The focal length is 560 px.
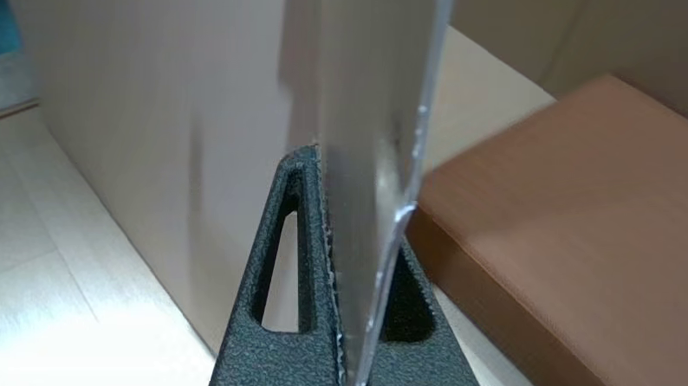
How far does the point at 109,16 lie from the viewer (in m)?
0.672

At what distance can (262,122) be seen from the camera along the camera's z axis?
0.512 metres

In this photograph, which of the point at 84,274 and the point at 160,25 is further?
the point at 84,274

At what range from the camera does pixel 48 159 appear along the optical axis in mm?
1214

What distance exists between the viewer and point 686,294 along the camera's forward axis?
609 millimetres

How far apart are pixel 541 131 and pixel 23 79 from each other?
49.62 inches

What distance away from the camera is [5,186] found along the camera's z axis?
1.155m

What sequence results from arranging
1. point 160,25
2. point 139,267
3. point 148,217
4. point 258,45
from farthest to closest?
1. point 139,267
2. point 148,217
3. point 160,25
4. point 258,45

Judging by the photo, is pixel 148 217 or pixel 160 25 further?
pixel 148 217

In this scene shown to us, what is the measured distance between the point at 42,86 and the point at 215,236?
69.5cm

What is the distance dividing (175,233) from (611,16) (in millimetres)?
720

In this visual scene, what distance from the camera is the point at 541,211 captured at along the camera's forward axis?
0.652 m

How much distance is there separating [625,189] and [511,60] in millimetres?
395

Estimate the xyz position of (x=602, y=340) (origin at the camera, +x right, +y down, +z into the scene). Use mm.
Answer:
(240, 140, 558)

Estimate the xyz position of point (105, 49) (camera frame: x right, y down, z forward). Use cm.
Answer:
(-33.2, -19.9, 73.5)

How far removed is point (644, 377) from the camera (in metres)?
0.540

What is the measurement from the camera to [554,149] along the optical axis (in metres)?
0.721
